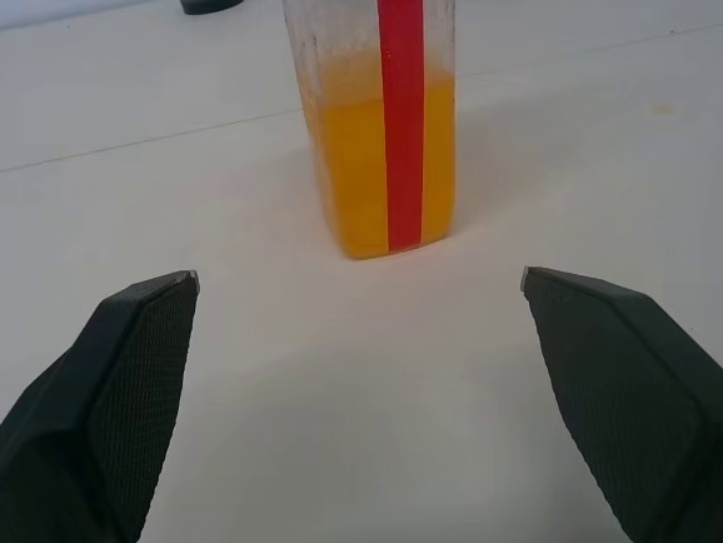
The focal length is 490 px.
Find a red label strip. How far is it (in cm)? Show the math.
Pixel: (402, 164)
Edge pixels: (383, 96), (423, 95)
Apparent span = √((423 − 383)² + (96 − 95)²) = 40 px
Real span ≈ 1.2 cm
Distance = focal length × real span / apparent span = 490 × 1.2 / 40 = 14.7 cm
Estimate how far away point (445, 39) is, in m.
0.14
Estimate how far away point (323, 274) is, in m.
0.17
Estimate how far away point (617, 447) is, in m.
0.07
